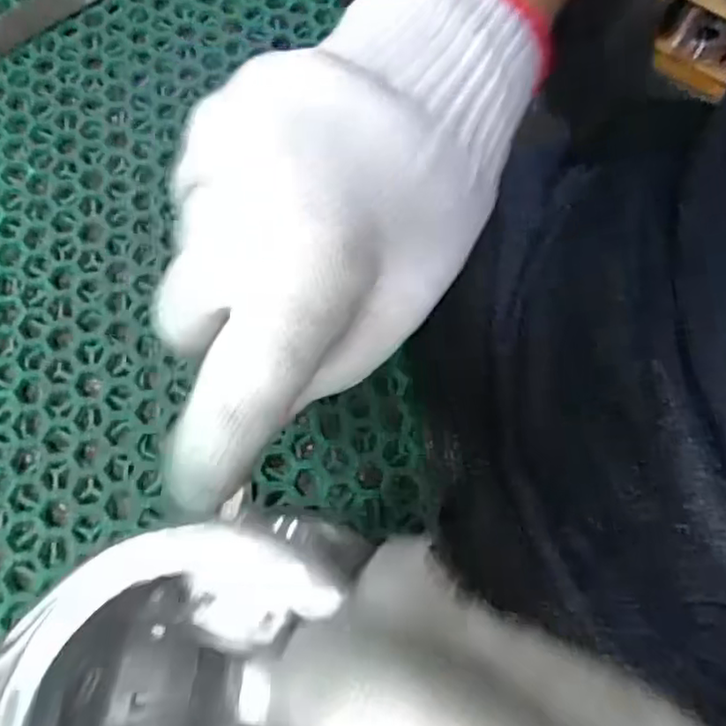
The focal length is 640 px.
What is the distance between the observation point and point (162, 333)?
156 mm

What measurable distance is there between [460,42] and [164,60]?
15.5 cm

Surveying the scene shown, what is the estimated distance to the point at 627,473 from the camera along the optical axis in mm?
319

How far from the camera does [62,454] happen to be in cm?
21.8

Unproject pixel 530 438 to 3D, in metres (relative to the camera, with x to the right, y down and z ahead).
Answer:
(0.091, 0.038, 0.381)

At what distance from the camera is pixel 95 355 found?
22.7cm

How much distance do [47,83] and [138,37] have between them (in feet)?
0.146

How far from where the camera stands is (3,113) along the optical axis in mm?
242

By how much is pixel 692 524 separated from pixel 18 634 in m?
0.258

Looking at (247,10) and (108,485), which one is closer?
(108,485)

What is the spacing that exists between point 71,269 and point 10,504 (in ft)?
0.277

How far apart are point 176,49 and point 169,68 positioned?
0.42 inches

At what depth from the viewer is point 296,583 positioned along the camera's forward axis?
0.440 ft

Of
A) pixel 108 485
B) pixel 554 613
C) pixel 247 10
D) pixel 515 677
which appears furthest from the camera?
pixel 554 613

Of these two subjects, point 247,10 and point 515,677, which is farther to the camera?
point 247,10

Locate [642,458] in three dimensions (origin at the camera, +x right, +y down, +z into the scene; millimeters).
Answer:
(122, 38, 310)

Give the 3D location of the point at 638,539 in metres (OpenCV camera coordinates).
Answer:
(0.120, 0.074, 0.316)

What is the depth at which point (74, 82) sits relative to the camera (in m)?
0.248

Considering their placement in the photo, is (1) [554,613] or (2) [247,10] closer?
(2) [247,10]

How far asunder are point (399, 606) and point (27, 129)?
234 millimetres

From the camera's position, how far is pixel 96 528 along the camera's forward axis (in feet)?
0.709

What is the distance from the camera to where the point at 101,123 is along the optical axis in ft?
0.808

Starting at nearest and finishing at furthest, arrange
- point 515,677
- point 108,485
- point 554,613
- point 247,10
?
1. point 515,677
2. point 108,485
3. point 247,10
4. point 554,613
